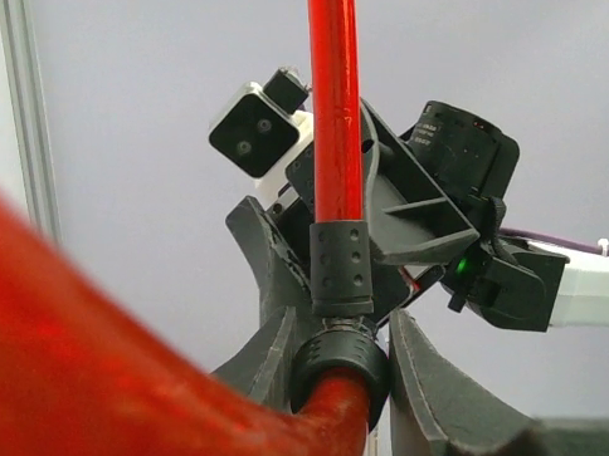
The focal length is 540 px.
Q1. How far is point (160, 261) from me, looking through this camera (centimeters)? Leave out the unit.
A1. 88.6

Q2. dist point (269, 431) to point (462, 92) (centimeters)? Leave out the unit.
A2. 70.6

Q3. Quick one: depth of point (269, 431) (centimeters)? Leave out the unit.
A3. 7.4

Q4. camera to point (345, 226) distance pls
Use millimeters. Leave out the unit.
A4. 143

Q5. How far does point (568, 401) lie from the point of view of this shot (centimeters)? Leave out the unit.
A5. 77.2

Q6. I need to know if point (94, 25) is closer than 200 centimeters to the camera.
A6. yes

